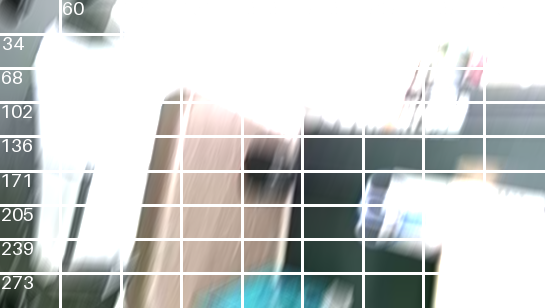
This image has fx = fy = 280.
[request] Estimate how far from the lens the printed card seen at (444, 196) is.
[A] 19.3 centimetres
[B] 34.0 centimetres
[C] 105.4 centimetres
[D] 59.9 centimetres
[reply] B
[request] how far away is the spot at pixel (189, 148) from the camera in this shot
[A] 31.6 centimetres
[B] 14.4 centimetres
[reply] A
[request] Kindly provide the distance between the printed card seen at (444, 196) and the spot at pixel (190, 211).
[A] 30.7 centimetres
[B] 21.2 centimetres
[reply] A
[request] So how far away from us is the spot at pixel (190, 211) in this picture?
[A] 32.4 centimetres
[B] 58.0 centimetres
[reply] A
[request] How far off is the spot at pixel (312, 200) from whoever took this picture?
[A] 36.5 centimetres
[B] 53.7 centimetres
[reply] B
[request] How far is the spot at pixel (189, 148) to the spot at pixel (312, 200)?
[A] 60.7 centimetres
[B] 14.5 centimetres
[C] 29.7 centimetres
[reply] C
